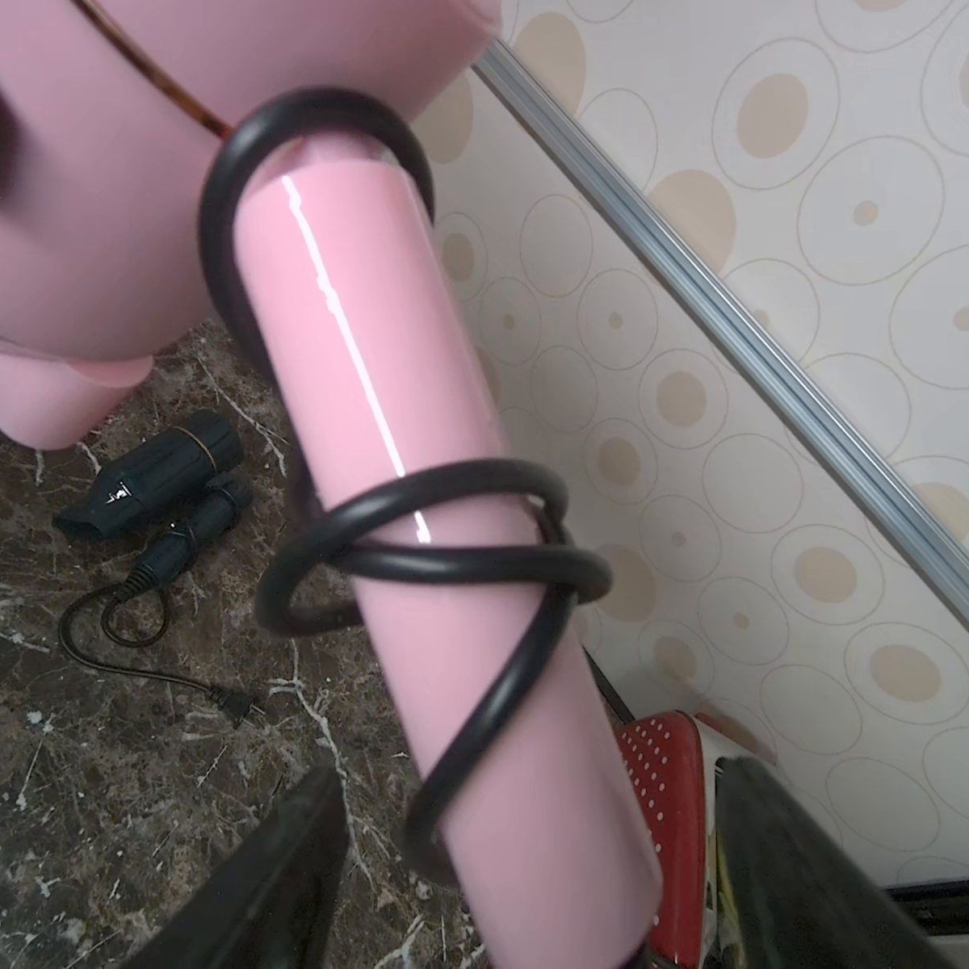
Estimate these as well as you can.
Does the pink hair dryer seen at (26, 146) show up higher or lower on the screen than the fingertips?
higher

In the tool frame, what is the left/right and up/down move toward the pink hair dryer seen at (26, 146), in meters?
0.079 to the left and 0.094 up

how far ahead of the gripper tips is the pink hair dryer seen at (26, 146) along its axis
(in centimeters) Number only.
3.2

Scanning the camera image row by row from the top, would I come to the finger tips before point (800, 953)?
yes

